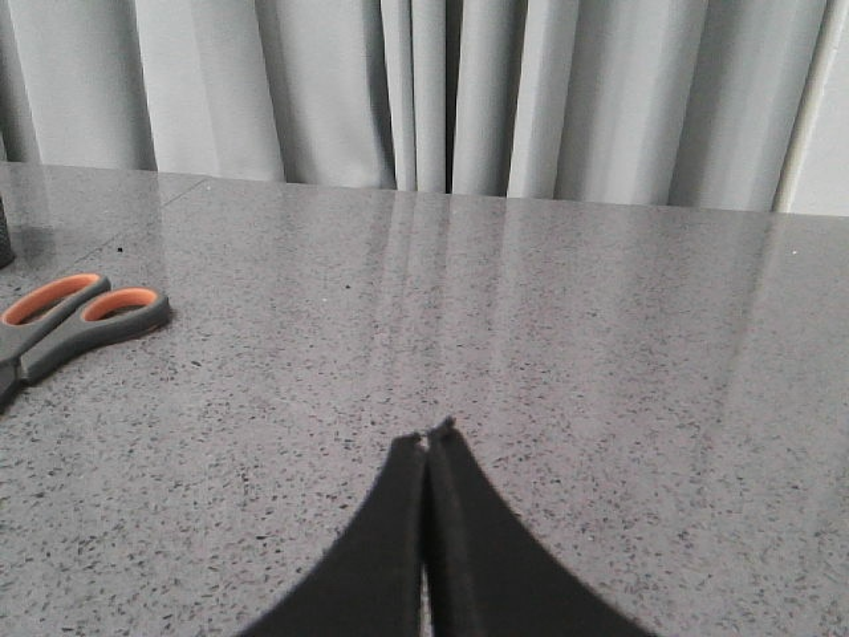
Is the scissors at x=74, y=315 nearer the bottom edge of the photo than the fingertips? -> No.
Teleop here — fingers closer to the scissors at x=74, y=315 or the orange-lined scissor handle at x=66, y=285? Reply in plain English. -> Considering the scissors at x=74, y=315 and the orange-lined scissor handle at x=66, y=285, the one nearest the gripper tips turns out to be the scissors.
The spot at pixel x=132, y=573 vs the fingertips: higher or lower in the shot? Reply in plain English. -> In the shot, the spot at pixel x=132, y=573 appears lower than the fingertips.
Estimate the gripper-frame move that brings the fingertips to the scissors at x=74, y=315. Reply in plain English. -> The fingertips will meet the scissors at x=74, y=315 after a gripper-frame move of 18.2 cm left, 5.4 cm down and 22.1 cm forward.
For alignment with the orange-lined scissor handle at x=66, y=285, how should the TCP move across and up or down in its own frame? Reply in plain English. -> In the tool frame, pointing the fingers straight at the orange-lined scissor handle at x=66, y=285 calls for a shift of 20.6 cm left and 5.1 cm down.
